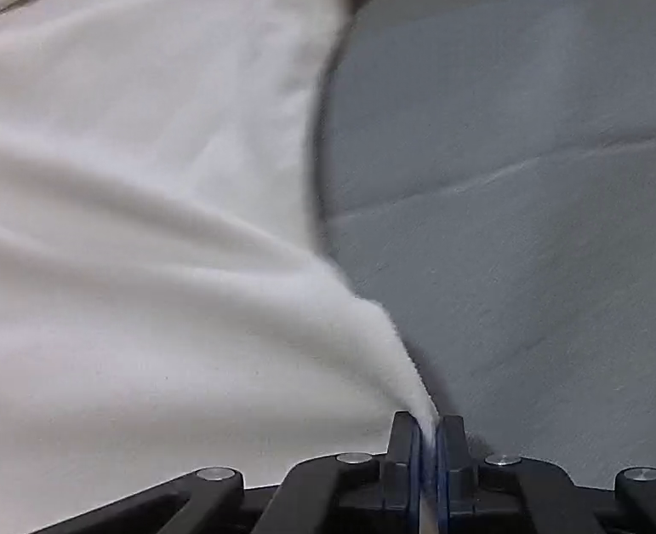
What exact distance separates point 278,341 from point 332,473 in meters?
0.096

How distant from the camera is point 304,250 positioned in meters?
0.223

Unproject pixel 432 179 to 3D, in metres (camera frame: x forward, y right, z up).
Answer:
(0.230, 0.038, 0.032)

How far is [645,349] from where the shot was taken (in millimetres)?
180

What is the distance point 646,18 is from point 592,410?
0.584 ft

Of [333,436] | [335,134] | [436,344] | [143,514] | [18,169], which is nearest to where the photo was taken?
[143,514]

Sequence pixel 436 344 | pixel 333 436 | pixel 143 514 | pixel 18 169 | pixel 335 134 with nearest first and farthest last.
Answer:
pixel 143 514
pixel 333 436
pixel 436 344
pixel 335 134
pixel 18 169

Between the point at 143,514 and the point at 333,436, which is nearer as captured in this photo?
the point at 143,514

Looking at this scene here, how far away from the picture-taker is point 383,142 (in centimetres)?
24.3

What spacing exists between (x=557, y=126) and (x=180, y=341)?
15.9cm

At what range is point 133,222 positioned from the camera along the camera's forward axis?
255mm

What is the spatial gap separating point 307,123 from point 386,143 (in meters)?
0.036

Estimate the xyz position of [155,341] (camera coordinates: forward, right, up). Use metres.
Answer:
(0.225, -0.063, -0.026)

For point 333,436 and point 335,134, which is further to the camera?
point 335,134

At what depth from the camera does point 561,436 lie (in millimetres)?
177

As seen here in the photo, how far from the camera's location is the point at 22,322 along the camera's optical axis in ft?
0.817

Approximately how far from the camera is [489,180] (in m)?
0.223

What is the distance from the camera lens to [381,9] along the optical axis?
11.08 inches

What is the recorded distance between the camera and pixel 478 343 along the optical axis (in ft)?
0.646

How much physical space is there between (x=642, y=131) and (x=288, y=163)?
0.136m

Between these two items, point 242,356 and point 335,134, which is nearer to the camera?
point 242,356

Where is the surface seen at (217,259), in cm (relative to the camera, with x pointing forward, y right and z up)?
(23.3, -4.1, 0.3)

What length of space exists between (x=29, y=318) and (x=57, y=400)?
0.141ft
